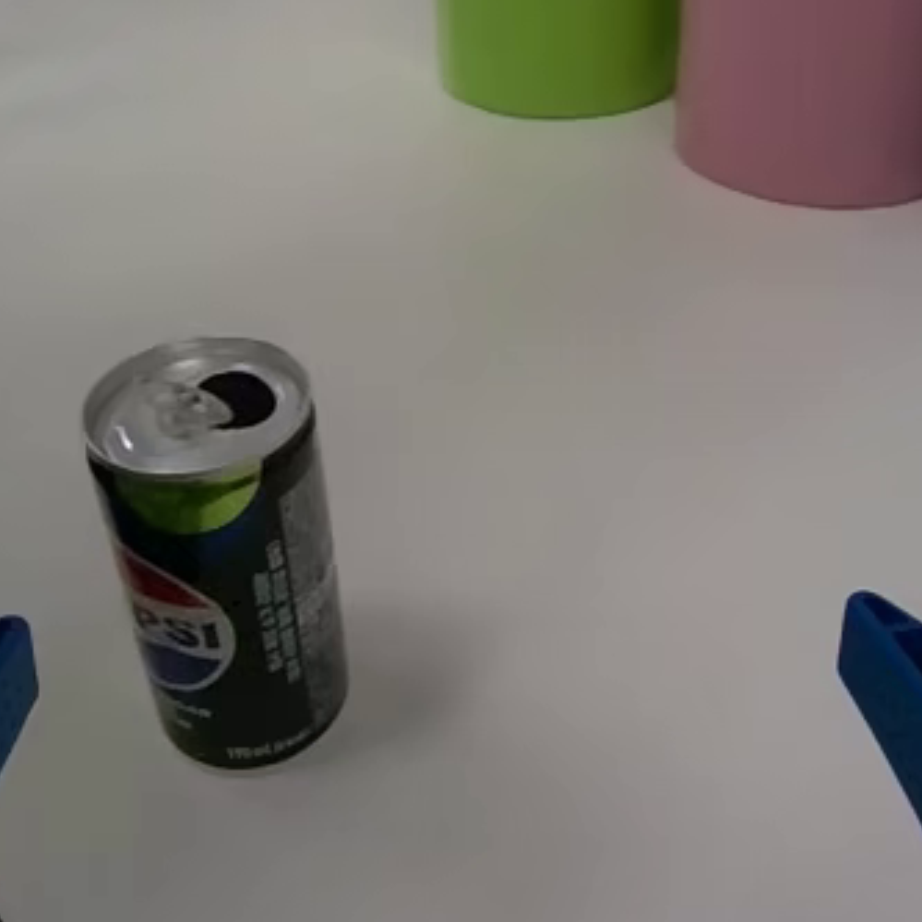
Query: Tell me the distance from the viewpoint to the can. Answer in inches.
Result: 9.4 in
Query: I'd like to know the width of the can. Answer in inches.
Result: 1.9 in
